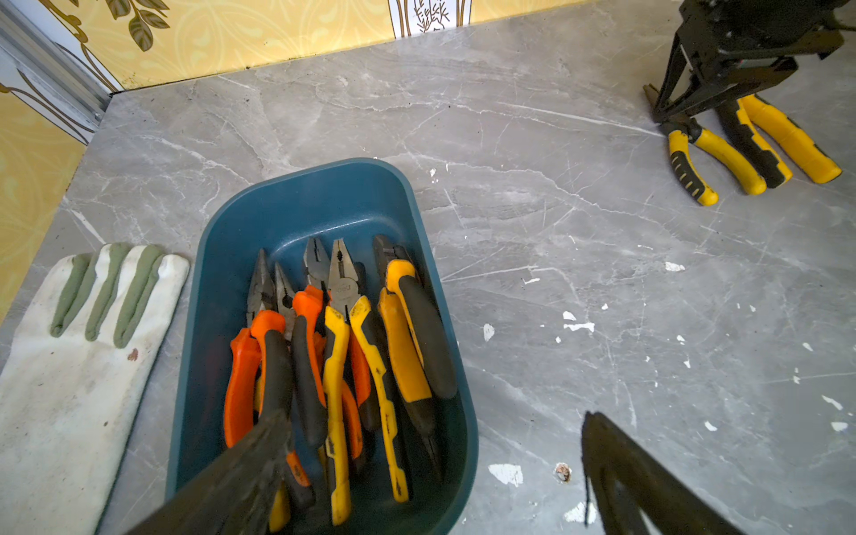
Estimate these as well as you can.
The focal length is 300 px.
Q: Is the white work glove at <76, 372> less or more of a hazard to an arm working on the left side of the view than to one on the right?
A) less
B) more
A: B
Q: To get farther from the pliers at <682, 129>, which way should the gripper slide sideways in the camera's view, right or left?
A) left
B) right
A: A
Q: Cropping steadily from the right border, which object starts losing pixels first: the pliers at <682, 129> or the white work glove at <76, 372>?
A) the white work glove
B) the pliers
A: B
